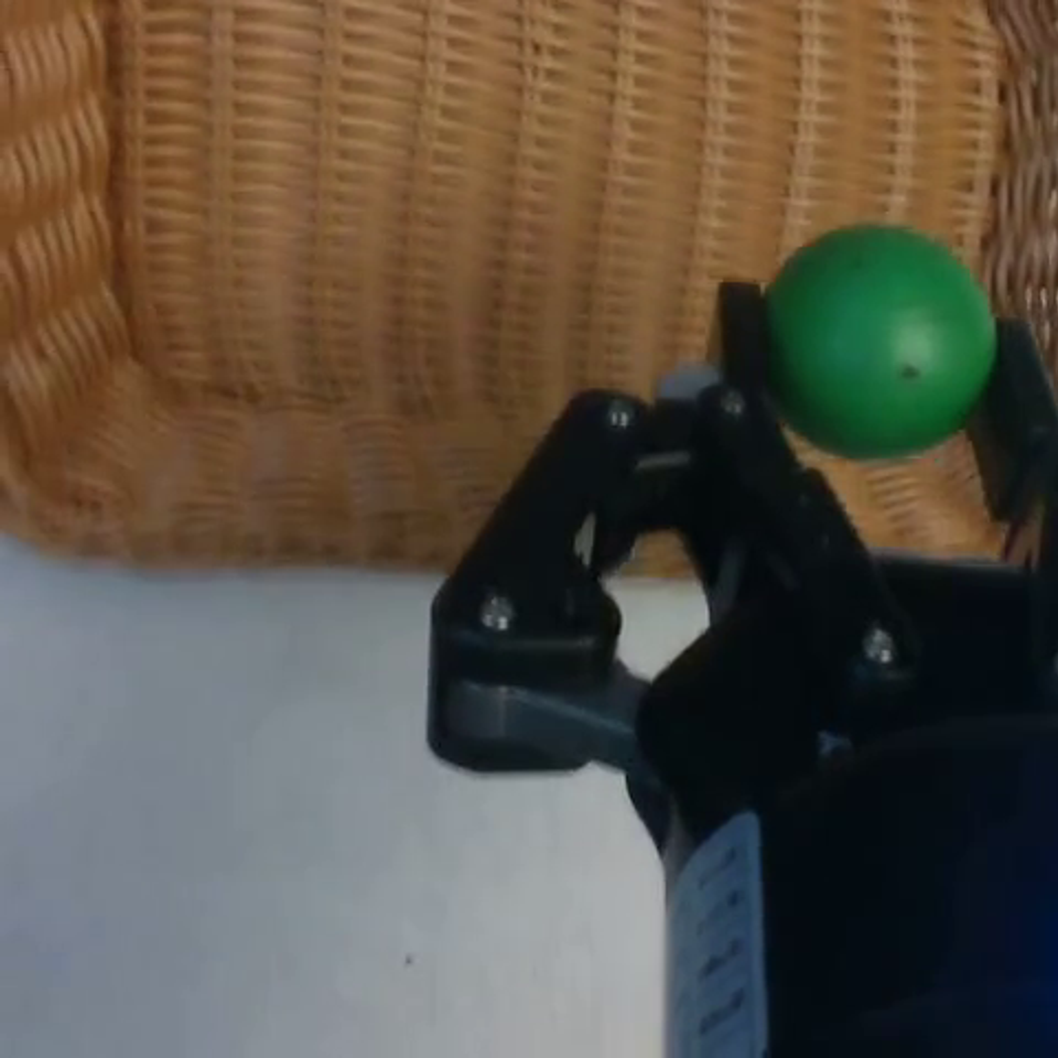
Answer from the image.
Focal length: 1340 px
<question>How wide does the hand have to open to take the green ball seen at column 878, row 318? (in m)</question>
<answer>0.035 m</answer>
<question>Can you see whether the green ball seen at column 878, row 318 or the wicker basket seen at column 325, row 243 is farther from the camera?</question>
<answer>the wicker basket</answer>
